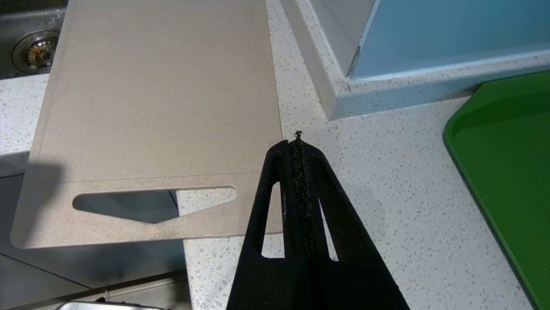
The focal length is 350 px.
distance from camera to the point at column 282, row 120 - 38.3cm
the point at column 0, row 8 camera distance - 70.2cm
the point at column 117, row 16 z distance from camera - 43.5cm
